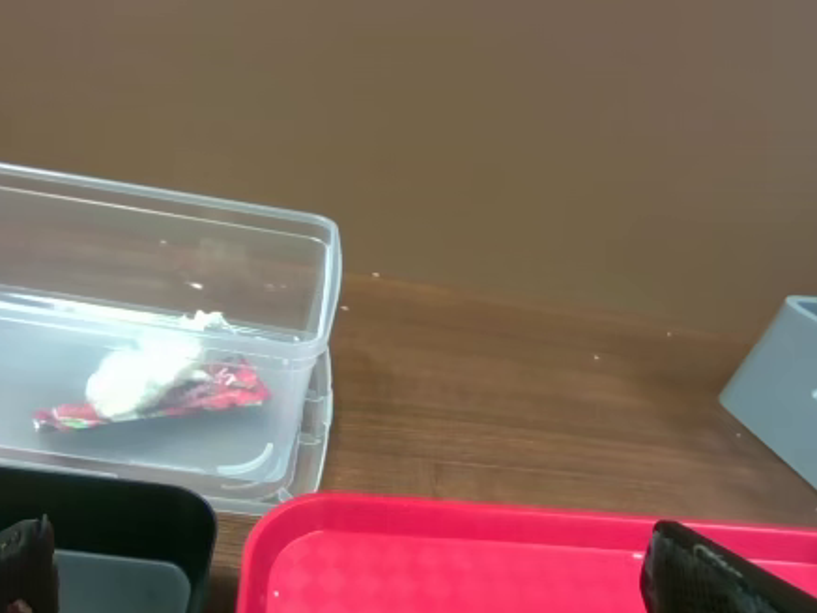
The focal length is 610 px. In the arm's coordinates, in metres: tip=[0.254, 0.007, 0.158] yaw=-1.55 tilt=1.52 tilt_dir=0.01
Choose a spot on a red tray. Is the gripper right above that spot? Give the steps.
Red tray: at (397, 582)
Where the gripper would land: below the picture
Offset right in the picture ~ 0.052 m
Offset up in the picture ~ 0.135 m
Picture right, in the arm's axes = (cos(yaw), sin(yaw)) = (cos(-1.55), sin(-1.55)) = (0.021, -1.000)
Picture up, in the arm's axes = (-sin(yaw), cos(yaw)) = (1.000, 0.021)
Move = offset right * picture right + offset up * picture up = 0.052 * (0.021, -1.000) + 0.135 * (1.000, 0.021) = (0.136, -0.049) m
New position = tip + move = (0.254, 0.007) + (0.136, -0.049) = (0.390, -0.042) m
Distance to move = sqrt(0.136**2 + (-0.049)**2) = 0.145 m
Lined up (within 0.02 m)? 0.145 >= 0.02, so no
